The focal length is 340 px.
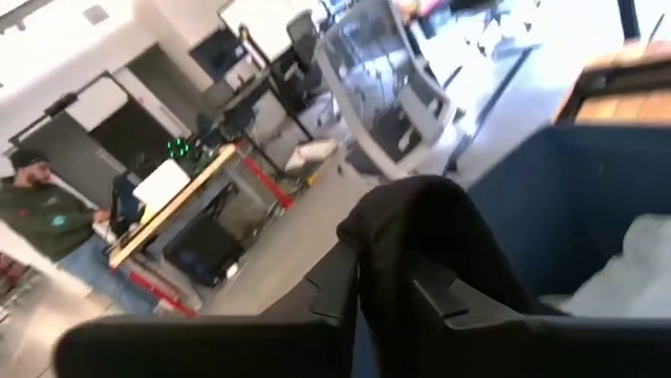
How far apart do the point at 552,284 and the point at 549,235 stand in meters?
0.054

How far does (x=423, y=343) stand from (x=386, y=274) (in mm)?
17

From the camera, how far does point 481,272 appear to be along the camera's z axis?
0.337 feet

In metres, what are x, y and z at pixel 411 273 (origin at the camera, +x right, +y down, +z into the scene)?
(0.017, 0.018, 0.078)

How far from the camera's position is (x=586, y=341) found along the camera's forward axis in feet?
0.111

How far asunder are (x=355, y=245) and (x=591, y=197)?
0.951 ft

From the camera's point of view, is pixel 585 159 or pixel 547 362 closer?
pixel 547 362

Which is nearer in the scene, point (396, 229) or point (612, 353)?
point (612, 353)

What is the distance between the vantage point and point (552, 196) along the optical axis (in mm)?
287

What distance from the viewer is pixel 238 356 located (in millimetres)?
36

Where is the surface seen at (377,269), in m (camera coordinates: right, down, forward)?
(0.010, 0.019, 0.084)

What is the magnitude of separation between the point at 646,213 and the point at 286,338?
1.116 feet

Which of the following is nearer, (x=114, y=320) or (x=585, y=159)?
(x=114, y=320)

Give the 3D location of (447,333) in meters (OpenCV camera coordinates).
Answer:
(0.019, 0.025, 0.059)

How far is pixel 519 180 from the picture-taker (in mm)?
276

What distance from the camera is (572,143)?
0.878ft

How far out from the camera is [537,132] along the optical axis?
271 mm

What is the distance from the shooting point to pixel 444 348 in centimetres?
6.2

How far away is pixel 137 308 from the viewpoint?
2220 mm

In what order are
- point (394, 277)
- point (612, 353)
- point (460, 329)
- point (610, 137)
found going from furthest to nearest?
1. point (610, 137)
2. point (394, 277)
3. point (460, 329)
4. point (612, 353)

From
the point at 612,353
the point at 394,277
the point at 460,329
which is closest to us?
the point at 612,353

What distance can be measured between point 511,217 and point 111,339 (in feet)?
0.987

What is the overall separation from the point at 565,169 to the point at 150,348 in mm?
324
